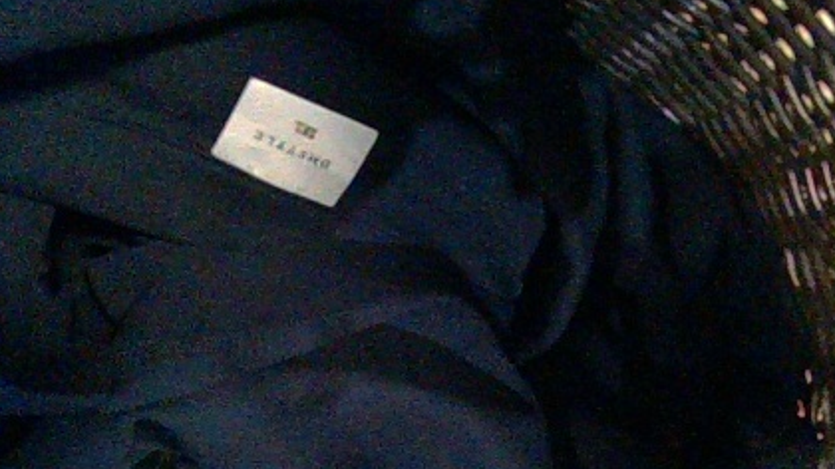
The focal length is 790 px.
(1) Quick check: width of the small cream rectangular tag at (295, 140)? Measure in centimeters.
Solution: 2.5 cm
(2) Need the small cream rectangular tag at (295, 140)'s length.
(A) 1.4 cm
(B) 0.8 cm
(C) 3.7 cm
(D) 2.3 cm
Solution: C
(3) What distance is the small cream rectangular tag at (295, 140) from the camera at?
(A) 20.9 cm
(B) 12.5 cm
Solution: A
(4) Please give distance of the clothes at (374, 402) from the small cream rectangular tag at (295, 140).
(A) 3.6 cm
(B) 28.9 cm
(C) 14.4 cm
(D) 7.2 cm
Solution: D
